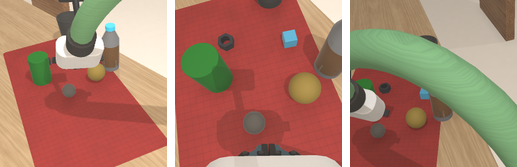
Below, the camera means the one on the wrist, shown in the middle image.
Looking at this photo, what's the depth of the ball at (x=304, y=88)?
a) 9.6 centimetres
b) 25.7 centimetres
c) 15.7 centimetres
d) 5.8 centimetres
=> b
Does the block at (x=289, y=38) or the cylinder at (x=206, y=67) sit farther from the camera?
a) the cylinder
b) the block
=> b
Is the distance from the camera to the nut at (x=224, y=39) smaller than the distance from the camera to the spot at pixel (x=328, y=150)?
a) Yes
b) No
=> b
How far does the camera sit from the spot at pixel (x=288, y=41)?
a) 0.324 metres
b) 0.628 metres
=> a
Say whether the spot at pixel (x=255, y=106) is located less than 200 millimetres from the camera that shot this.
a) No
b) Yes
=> a
